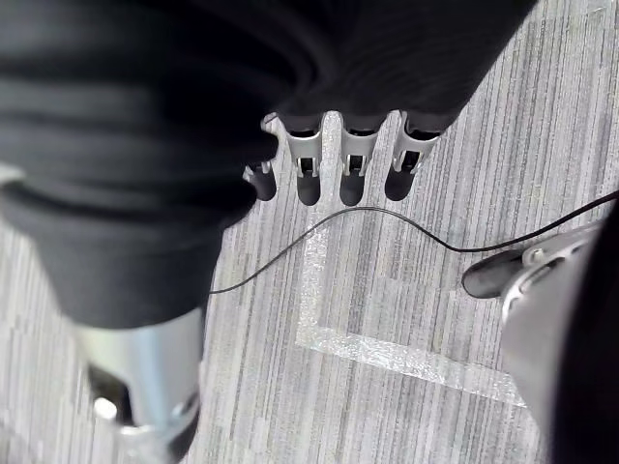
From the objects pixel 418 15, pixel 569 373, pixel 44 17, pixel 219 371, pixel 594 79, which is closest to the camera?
pixel 44 17

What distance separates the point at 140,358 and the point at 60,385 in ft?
4.124

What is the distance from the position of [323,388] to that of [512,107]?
659 mm

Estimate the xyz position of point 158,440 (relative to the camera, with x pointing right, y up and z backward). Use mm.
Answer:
(-34, -46, -68)

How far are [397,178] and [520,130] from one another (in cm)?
51.8

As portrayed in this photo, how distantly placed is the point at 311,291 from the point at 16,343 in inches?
46.78

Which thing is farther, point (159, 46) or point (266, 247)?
point (266, 247)

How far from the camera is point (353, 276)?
0.614 m

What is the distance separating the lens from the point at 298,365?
661 mm

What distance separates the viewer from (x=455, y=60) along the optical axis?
68 mm

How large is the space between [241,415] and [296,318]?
29.0 centimetres

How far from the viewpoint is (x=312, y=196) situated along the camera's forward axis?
172 mm

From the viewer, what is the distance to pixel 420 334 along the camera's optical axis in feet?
1.856

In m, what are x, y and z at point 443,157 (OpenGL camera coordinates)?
(0.269, 0.163, -0.555)

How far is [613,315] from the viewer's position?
0.092 meters

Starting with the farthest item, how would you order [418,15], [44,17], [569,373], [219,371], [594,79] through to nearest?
[219,371], [594,79], [569,373], [418,15], [44,17]

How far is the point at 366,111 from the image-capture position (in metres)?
0.087

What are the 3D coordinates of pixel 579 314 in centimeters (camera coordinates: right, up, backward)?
(9.8, -2.5, -10.1)

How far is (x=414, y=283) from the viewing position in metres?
0.570

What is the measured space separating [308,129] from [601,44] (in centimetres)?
67.3

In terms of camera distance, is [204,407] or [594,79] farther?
[204,407]

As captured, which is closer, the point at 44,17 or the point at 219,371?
the point at 44,17

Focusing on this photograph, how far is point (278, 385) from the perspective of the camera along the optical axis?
0.681 meters
